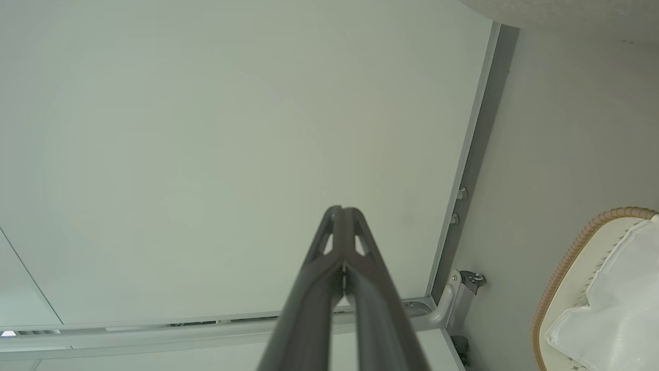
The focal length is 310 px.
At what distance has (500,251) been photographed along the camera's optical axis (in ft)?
2.567

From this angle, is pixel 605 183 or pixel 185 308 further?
pixel 185 308

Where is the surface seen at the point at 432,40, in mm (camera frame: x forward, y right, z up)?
(676, 221, 309)

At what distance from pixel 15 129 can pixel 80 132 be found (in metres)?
0.130

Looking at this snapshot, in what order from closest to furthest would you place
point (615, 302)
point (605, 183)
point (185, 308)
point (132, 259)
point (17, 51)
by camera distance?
point (615, 302), point (605, 183), point (17, 51), point (132, 259), point (185, 308)

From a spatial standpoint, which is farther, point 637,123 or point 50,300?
point 50,300

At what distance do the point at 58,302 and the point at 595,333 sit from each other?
50.59 inches

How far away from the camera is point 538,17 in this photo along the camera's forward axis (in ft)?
0.947

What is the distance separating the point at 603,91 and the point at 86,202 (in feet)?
3.559

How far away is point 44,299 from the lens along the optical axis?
0.838 metres

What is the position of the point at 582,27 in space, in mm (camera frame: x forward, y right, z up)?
(264, 219, 137)

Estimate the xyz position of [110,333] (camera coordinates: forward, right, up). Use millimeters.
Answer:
(879, -663, -444)

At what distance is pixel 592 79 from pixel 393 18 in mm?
383

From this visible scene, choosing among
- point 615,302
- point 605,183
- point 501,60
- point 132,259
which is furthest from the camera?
point 132,259

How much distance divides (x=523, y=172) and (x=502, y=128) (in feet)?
0.455

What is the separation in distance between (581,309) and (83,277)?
1144 mm

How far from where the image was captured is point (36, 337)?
33.14 inches

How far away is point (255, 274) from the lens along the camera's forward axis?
0.912 metres

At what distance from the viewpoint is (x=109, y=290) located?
86.5 centimetres

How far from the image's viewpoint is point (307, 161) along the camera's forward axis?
77.3 centimetres

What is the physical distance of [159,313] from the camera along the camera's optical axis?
0.935 metres

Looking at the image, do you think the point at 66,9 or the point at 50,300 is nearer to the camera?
the point at 66,9

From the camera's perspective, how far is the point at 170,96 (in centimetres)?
65.1
